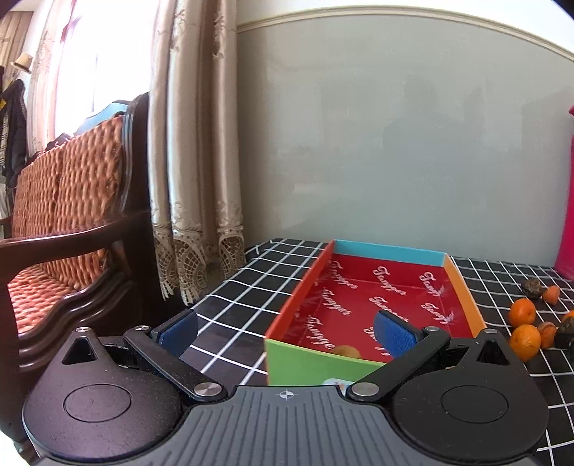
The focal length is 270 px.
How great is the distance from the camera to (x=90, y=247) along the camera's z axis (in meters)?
0.444

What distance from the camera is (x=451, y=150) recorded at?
45.2cm

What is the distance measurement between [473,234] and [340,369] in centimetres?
50.2

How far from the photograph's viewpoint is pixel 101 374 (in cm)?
5.6

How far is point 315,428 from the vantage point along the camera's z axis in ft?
0.157

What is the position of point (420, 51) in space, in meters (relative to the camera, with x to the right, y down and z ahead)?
(0.284, -0.419, 0.404)

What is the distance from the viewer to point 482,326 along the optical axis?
0.169m

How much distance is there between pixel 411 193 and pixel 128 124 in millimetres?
699

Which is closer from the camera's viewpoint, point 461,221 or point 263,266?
point 263,266

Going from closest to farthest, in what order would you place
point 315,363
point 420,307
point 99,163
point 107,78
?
point 315,363 < point 420,307 < point 99,163 < point 107,78

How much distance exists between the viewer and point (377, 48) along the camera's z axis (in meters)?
0.436

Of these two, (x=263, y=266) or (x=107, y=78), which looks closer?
(x=263, y=266)

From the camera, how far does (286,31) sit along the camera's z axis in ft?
1.594

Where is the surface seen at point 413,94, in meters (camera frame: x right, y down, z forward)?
(0.261, -0.320, 0.446)

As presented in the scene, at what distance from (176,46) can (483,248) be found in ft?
2.599

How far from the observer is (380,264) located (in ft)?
1.206

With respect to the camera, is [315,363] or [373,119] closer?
[315,363]

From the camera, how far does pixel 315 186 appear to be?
58.3 cm

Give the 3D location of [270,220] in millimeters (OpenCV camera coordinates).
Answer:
(-41, -66, 646)

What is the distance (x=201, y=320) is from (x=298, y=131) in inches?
17.84

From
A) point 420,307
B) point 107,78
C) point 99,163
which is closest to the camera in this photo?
point 420,307

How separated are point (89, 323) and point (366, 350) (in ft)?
1.904

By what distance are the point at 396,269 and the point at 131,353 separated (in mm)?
352
